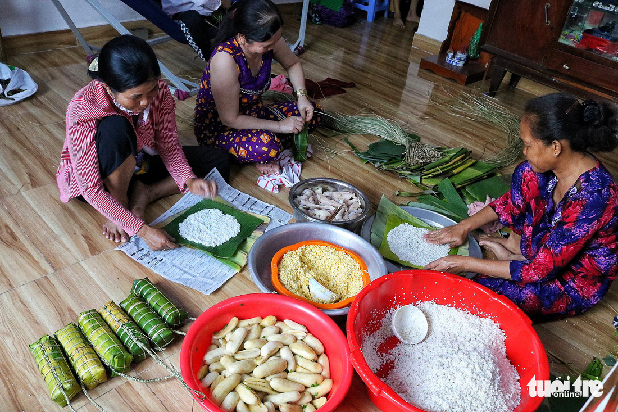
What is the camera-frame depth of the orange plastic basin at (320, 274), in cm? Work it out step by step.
Opposite edges: (274, 255), (363, 288)
Physical size across the view ≈ 36.3 cm
Size in pixels = sqrt((363 - 274)^2 + (288 - 255)^2) = 95 px
Focal length ≈ 450 px
Distance from the camera = focal length * physical size / size in pixels = 450 * 36.3 / 95 = 171.9 cm
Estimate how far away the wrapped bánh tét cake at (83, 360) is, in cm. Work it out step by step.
Opposite edges: (65, 326), (99, 383)
Physical size across the view ≈ 21.0 cm
Size in pixels = sqrt((99 - 65)^2 + (383 - 326)^2) = 66 px
Distance from the camera = focal length * physical size / size in pixels = 450 * 21.0 / 66 = 143.2 cm
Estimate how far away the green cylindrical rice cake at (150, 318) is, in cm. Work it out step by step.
Opposite edges: (128, 296), (167, 344)
Physical size across the view ≈ 21.5 cm
Size in pixels = sqrt((167 - 128)^2 + (344 - 296)^2) = 62 px
Distance from the camera = focal length * physical size / size in pixels = 450 * 21.5 / 62 = 156.0 cm
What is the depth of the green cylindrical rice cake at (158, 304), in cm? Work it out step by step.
Opposite edges: (133, 280), (183, 324)
Physical size across the view ≈ 24.1 cm
Size in pixels = sqrt((183 - 133)^2 + (324 - 280)^2) = 67 px
Distance from the camera = focal length * physical size / size in pixels = 450 * 24.1 / 67 = 161.9 cm
